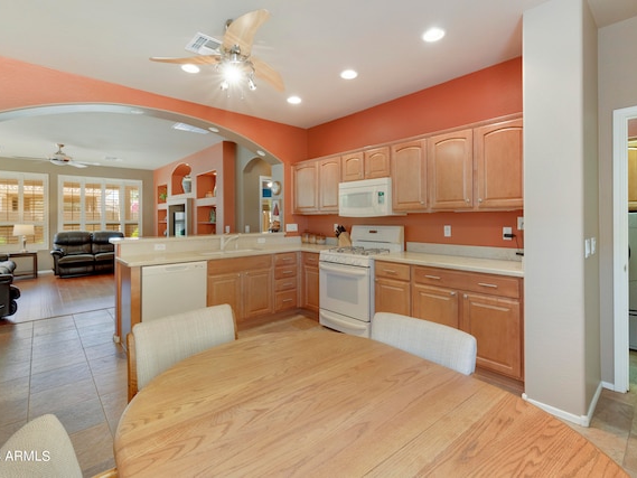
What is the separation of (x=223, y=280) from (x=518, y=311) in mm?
2836

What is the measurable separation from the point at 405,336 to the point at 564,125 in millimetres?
1684

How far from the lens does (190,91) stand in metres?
3.41

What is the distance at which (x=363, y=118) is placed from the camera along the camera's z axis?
4.13m

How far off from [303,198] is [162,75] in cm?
219

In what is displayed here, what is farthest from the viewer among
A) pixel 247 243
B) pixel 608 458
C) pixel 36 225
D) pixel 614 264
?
pixel 36 225

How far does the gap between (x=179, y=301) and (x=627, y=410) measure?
3677mm

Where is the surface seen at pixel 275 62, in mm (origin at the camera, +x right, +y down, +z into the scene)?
(-373, -1565, 2847)

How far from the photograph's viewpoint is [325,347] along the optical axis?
1.32 metres

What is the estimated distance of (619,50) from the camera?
2.21 m

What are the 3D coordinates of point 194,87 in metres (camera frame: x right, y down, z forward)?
(-1.27, -1.55, 3.32)

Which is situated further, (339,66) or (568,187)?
(339,66)

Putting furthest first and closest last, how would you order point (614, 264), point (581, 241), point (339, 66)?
point (339, 66)
point (614, 264)
point (581, 241)

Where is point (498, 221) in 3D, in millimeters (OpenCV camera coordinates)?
(1659, -164, 2891)

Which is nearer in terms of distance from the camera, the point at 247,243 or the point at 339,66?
the point at 339,66

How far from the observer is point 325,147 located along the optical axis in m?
4.67

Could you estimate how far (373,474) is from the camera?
66 centimetres

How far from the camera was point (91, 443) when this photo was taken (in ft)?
6.22

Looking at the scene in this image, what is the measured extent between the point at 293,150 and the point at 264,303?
2.31 metres

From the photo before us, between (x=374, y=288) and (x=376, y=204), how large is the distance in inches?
36.3

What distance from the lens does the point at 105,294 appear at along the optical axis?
5540 millimetres

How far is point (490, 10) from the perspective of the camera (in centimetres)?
211

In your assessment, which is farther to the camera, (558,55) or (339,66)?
(339,66)
